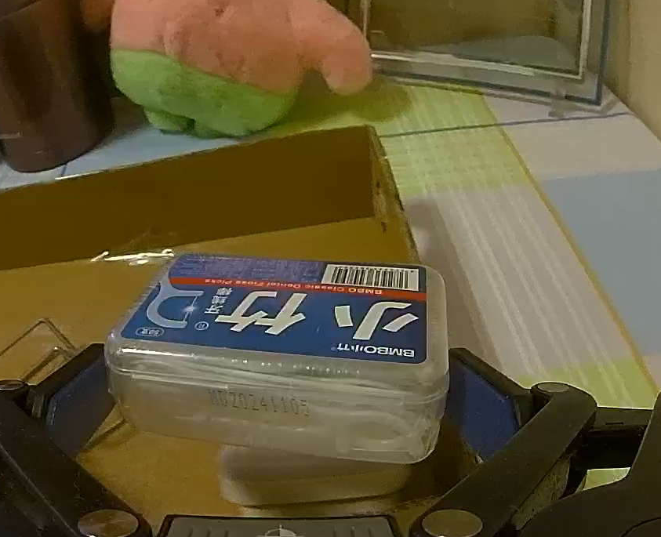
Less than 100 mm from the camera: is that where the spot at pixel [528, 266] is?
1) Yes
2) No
2
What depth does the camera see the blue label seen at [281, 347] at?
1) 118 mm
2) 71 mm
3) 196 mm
1
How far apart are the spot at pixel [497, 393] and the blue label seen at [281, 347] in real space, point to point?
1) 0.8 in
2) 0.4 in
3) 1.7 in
3
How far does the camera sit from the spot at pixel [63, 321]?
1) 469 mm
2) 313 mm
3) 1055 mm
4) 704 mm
2
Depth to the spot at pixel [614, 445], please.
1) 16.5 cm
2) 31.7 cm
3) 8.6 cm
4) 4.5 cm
3
